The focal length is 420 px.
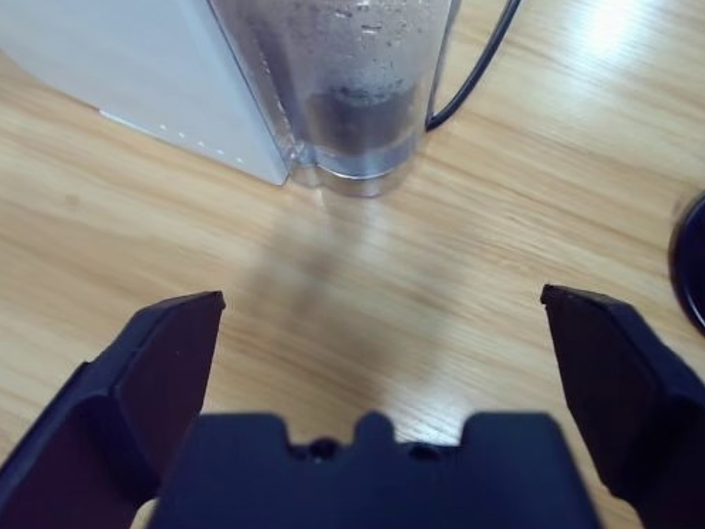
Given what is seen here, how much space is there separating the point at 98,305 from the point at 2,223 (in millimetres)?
82

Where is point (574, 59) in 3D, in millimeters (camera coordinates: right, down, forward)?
(141, -129, 276)

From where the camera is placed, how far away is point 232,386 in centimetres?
23.8

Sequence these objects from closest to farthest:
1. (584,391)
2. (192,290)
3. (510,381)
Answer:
(584,391), (510,381), (192,290)

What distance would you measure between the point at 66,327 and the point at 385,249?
193 millimetres

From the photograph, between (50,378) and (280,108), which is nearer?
(280,108)

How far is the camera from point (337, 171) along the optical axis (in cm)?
23.8

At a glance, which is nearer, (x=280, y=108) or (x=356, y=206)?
(x=280, y=108)

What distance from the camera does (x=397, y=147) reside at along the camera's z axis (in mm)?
218

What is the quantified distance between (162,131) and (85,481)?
0.232 meters

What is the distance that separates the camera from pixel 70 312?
9.97 inches

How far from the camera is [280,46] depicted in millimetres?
148

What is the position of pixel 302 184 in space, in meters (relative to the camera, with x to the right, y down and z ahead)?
(-0.030, -0.048, 0.266)

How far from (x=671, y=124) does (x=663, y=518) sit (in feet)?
0.901

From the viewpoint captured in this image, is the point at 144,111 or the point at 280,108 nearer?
the point at 280,108

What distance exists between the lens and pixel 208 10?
0.141 meters

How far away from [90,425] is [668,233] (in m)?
0.297

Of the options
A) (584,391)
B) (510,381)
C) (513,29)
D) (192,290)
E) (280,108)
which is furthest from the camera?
(513,29)

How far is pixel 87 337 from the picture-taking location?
0.816 ft

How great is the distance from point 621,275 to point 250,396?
0.228 m

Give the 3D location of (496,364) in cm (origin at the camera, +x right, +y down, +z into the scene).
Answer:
(8.3, 5.7, 23.4)

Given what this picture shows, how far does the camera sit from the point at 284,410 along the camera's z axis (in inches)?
9.20

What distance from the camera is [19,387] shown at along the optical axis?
0.801ft
